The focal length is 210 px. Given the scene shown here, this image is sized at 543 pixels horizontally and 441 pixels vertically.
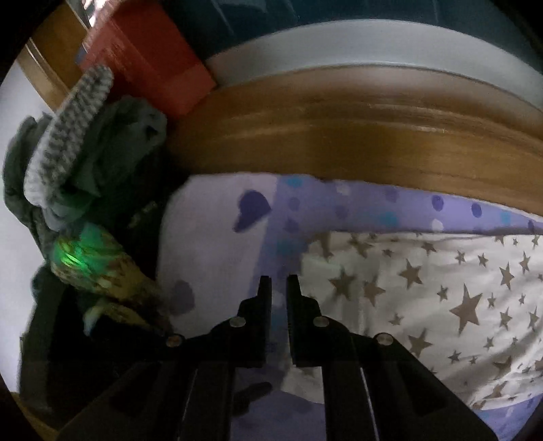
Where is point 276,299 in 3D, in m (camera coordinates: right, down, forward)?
(0.003, 0.050, 0.143)

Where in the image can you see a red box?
(146, 51)

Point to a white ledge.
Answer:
(373,44)

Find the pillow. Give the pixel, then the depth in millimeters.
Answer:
[441,305], 93 millimeters

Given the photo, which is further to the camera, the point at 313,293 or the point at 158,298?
the point at 158,298

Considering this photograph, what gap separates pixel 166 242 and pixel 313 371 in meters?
0.185

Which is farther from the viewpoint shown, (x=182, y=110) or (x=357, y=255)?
(x=182, y=110)

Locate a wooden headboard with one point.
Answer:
(339, 142)

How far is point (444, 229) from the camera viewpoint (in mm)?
114

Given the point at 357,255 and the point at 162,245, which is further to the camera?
the point at 162,245

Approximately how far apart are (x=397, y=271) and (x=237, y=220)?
0.427 ft

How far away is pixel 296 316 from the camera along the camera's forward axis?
8.8 centimetres

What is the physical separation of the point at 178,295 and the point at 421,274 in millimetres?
202

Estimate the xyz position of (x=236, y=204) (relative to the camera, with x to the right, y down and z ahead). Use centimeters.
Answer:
(-3.2, -2.1, 18.1)

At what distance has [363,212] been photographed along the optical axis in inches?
5.69

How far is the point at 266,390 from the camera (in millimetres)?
113

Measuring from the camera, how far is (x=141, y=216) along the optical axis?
0.666ft

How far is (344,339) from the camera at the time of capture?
0.227ft

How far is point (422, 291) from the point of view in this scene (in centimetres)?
10.4

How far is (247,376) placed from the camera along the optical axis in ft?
0.400

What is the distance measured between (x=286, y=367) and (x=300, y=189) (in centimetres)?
13.5
